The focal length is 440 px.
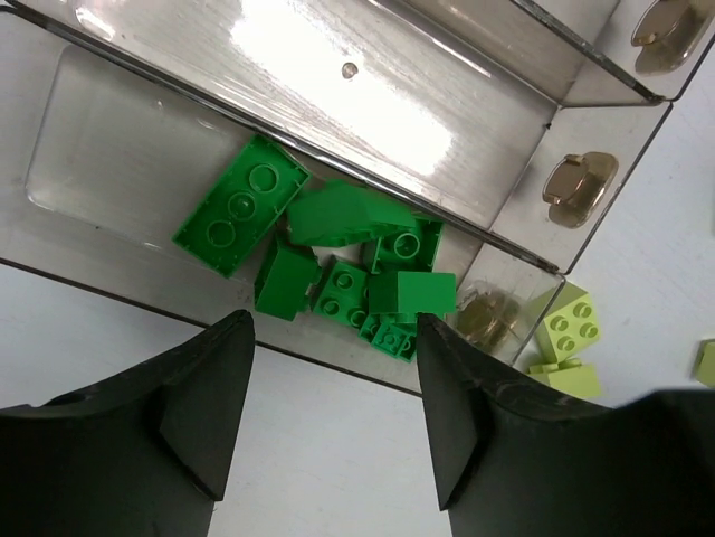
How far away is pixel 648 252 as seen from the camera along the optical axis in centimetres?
28.0

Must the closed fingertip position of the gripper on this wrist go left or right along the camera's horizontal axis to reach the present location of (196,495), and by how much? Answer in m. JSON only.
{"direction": "left", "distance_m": 0.029}

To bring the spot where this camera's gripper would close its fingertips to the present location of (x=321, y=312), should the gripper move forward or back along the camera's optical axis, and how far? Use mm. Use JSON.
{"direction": "forward", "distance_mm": 75}

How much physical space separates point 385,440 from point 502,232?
6.00 inches

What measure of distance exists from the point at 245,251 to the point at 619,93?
186 mm

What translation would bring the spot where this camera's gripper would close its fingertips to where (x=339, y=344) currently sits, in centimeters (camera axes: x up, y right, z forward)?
(-2.5, -0.1, 10.6)

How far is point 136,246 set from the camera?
21.4 cm

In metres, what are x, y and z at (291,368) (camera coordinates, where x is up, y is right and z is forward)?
(-0.055, -0.034, 0.254)

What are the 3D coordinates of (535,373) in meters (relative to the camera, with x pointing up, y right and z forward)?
(-0.064, 0.119, 0.278)

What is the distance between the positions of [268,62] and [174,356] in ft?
0.49

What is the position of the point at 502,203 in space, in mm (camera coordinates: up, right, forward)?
(39, 86, 245)

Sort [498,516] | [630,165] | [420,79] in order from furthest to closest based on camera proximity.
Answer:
[420,79] → [630,165] → [498,516]

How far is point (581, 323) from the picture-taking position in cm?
26.3

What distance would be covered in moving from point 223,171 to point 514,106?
15.2 cm

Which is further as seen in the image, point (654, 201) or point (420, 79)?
point (654, 201)

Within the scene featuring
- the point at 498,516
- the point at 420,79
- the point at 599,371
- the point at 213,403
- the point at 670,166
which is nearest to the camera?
the point at 498,516

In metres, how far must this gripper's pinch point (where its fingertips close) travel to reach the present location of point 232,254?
0.08

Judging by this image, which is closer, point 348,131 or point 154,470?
point 154,470

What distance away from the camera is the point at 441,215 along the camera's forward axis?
6.90 inches

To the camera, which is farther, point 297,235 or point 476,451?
point 297,235

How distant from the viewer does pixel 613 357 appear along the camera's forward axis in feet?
1.00

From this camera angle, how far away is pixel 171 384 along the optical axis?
0.09 meters

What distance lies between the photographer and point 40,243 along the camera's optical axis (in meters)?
0.20

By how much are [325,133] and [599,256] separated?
0.617 ft

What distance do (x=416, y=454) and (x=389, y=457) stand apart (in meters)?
0.02

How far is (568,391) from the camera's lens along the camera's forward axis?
0.859 feet

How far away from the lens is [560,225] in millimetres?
202
